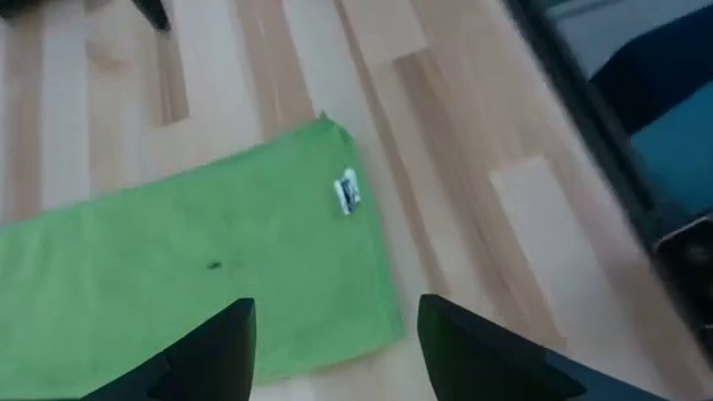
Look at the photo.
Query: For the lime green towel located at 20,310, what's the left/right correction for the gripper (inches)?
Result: 8.2 in left
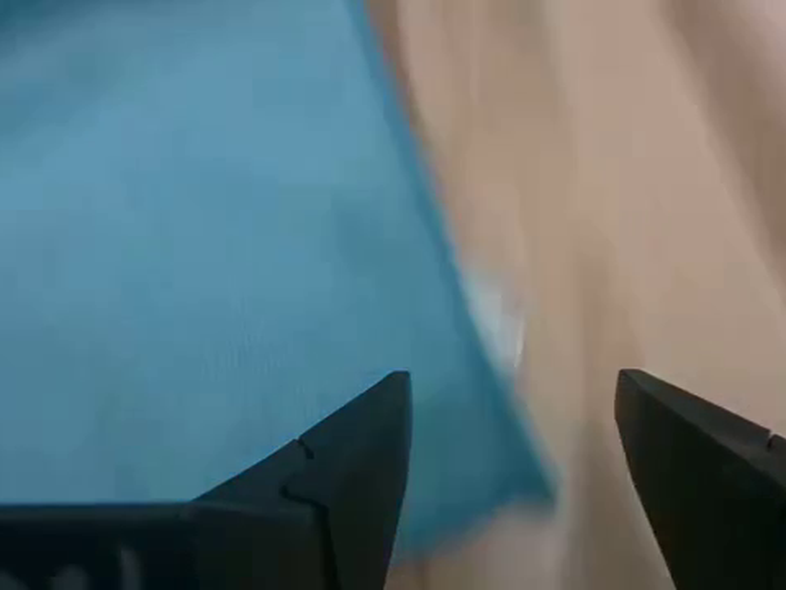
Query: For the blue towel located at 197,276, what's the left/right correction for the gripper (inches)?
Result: 3.0 in left
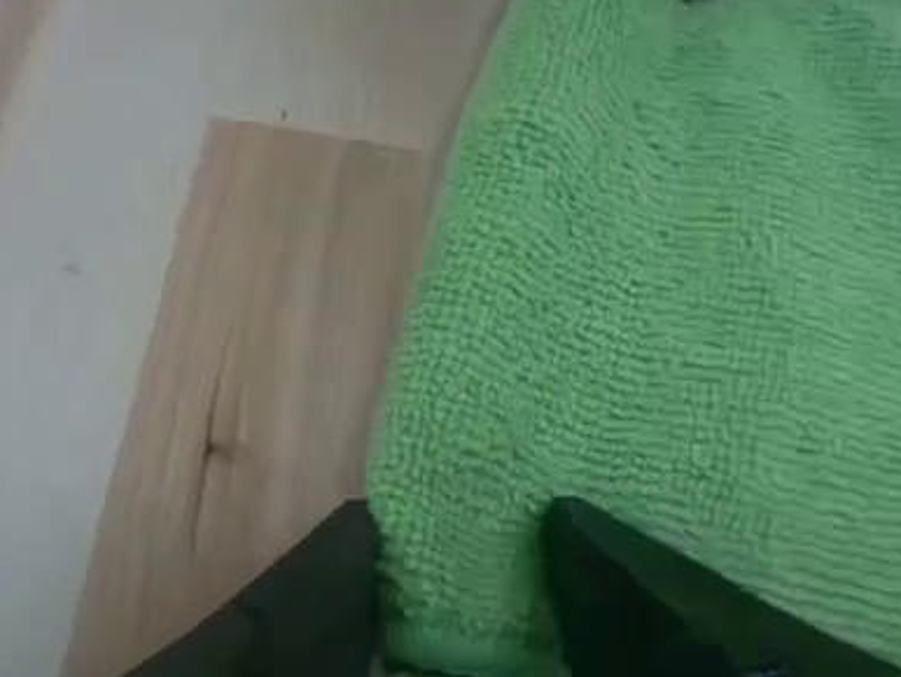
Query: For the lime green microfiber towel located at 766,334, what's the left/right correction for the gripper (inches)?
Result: 1.8 in right
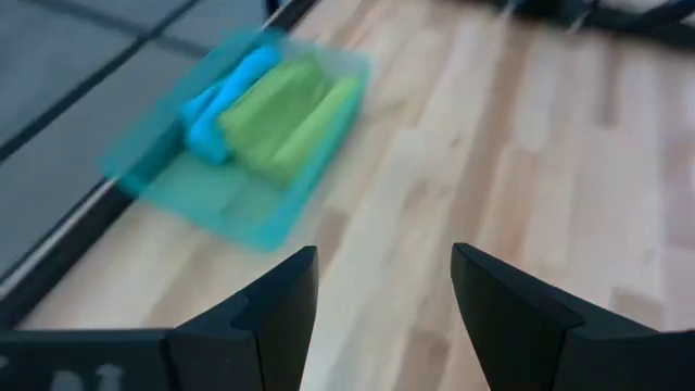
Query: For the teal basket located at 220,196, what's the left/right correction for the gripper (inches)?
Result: 6.1 in left
